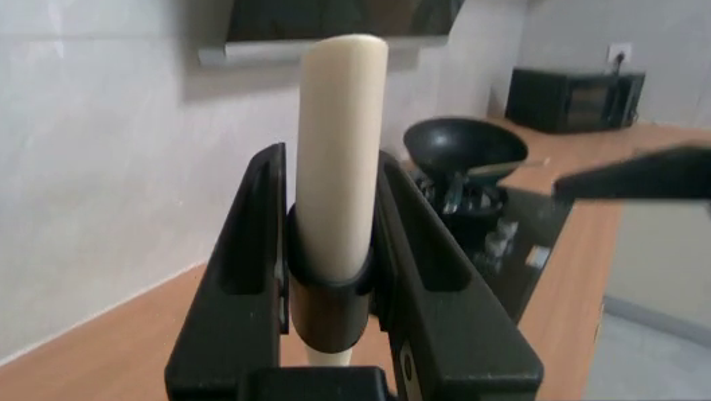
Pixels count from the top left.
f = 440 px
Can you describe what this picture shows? A black gripper holds a pale, rounded cylindrical object upright in a kitchen, with a wok on a stove and a black microwave on the wooden-coloured counter behind it.
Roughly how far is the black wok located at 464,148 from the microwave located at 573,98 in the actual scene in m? 0.72
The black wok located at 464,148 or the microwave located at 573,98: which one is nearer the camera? black wok
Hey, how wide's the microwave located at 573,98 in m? 0.20
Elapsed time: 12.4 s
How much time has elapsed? The elapsed time is 12.4 seconds.
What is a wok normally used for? Stir-frying and cooking food.
